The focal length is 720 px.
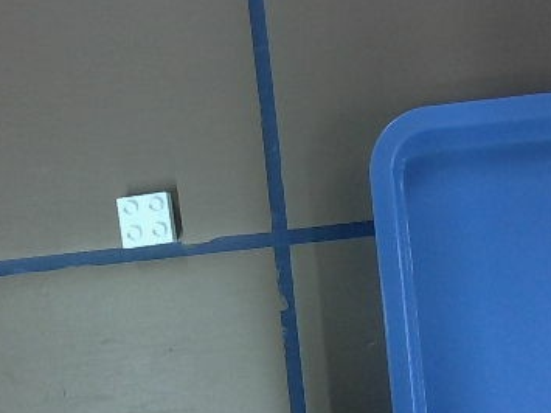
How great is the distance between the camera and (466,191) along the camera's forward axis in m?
0.464

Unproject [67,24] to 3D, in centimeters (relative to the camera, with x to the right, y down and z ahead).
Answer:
(-13.5, -11.8, 46.9)

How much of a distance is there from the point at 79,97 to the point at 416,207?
0.748ft

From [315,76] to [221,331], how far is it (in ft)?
0.572

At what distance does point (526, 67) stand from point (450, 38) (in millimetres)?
51

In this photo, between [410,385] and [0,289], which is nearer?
[410,385]

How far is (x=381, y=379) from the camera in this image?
46.1 cm

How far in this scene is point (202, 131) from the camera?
0.467m

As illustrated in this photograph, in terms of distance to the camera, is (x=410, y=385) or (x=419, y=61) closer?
(x=410, y=385)

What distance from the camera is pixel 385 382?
461mm

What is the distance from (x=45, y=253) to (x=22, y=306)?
38mm

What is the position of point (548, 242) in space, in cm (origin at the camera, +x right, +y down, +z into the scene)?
(17.2, 2.3, 46.2)

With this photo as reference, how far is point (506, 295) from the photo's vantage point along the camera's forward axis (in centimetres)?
46.1

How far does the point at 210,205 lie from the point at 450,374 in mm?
189

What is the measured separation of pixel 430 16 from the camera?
47.0 centimetres

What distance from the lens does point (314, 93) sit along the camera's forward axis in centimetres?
46.8

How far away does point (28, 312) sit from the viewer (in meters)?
0.462

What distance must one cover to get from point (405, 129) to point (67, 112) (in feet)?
0.705

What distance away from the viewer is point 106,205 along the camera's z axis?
465 mm

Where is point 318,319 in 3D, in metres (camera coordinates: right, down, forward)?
(0.028, 0.073, 0.463)

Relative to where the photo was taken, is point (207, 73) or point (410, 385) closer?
point (410, 385)
